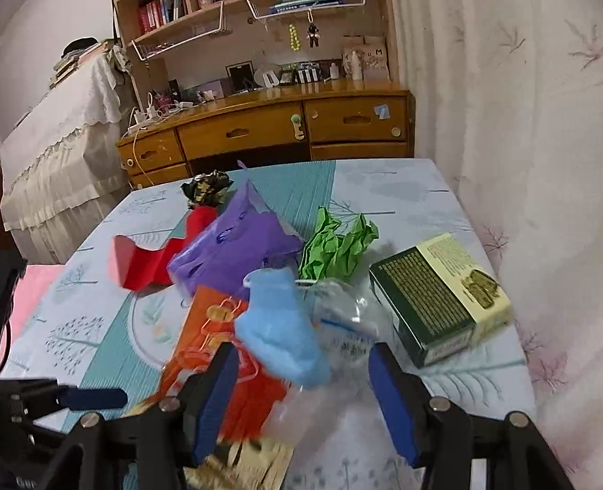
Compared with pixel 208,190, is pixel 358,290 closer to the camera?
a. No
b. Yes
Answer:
b.
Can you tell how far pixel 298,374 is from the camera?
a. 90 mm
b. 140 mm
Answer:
b.
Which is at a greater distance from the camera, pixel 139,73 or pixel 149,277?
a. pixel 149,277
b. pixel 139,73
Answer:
b.
